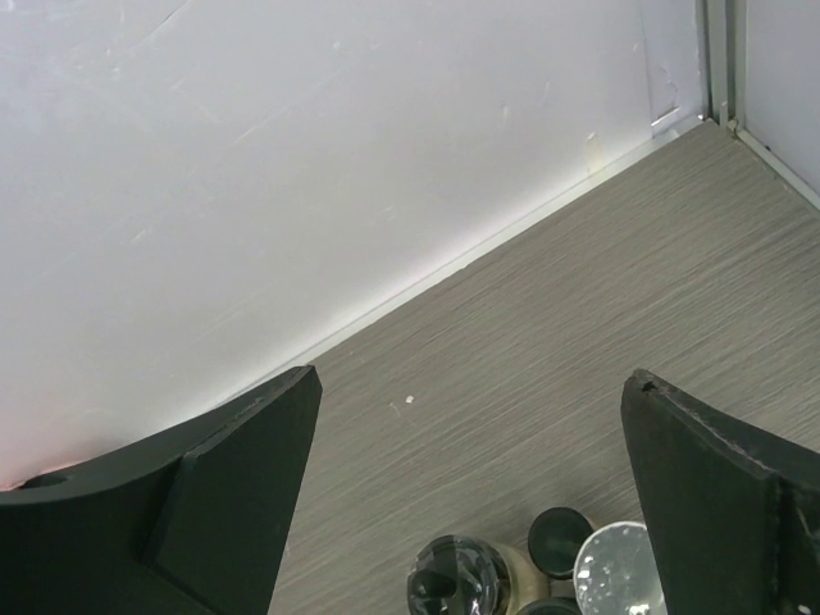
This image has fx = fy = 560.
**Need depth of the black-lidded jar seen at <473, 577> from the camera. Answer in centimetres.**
Somewhere near 33.2 centimetres.

